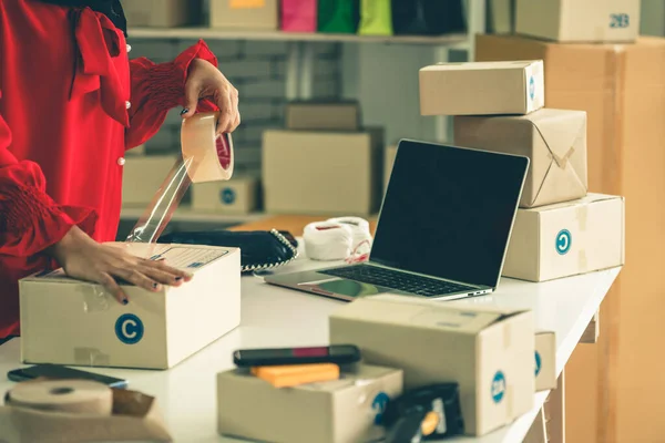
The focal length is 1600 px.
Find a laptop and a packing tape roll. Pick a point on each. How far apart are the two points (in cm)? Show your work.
Laptop: pixel (431, 228), depth: about 251.3 cm
Packing tape roll: pixel (187, 172), depth: about 239.8 cm
Offset in the image plane: about 38.1 cm
Depth offset = 251.3 - 239.8 = 11.5 cm
Distance = sqrt(offset in the image plane^2 + depth offset^2) = sqrt(38.1^2 + 11.5^2) = 39.8 cm
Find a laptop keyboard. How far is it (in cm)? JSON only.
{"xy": [397, 280], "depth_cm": 247.3}
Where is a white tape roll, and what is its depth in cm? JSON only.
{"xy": [63, 397], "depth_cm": 184.9}
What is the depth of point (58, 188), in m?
2.406
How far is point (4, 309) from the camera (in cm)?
230.3
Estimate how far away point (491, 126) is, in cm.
254.3
